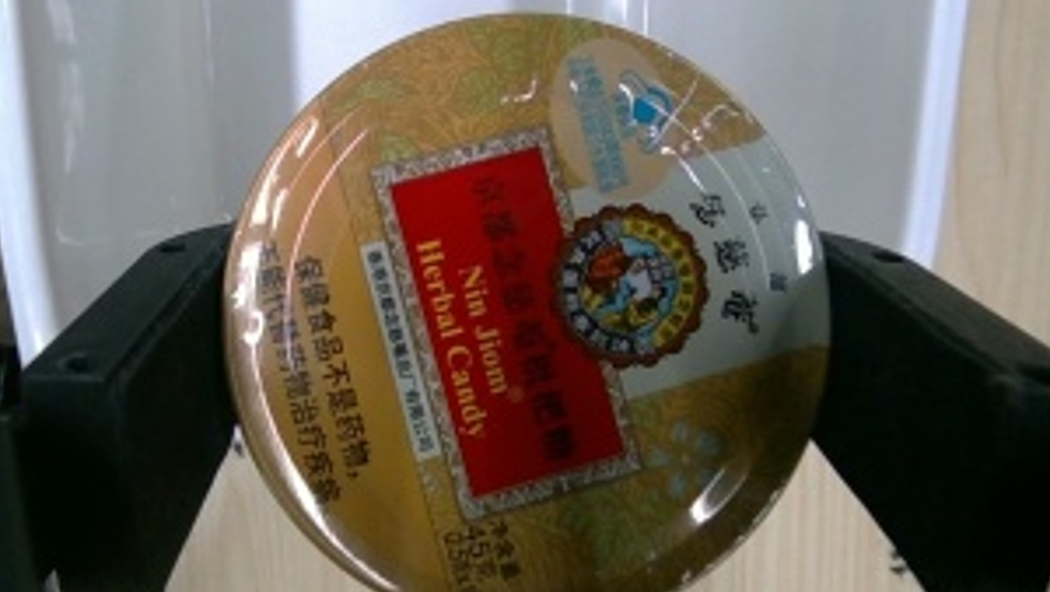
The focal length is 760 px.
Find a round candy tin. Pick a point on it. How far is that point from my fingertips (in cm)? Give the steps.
Where the fingertips would meet: pixel (499, 257), depth: about 11.2 cm
Round candy tin: pixel (526, 338), depth: about 8.3 cm
Ahead = object depth - fingertip depth = 8.3 - 11.2 = -2.9 cm
Right of the fingertips: about 0.1 cm
Down from the fingertips: about 0.7 cm
Total distance = sqrt(ahead^2 + right^2 + down^2) = sqrt((-2.9)^2 + 0.1^2 + 0.7^2) = 3.0 cm
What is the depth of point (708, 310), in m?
0.084
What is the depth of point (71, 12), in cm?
25.1
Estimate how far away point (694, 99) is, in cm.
8.5
